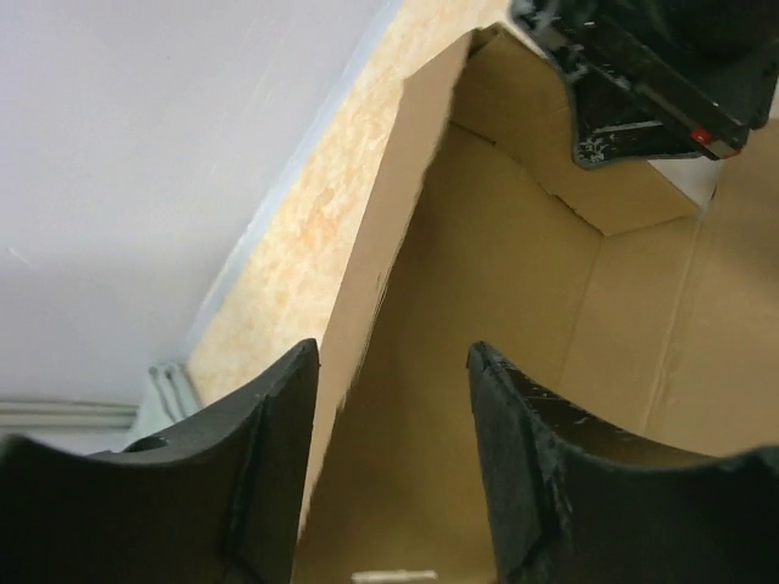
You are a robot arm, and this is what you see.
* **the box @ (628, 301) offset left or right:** Right: 15 cm
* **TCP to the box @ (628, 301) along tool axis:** 11 cm
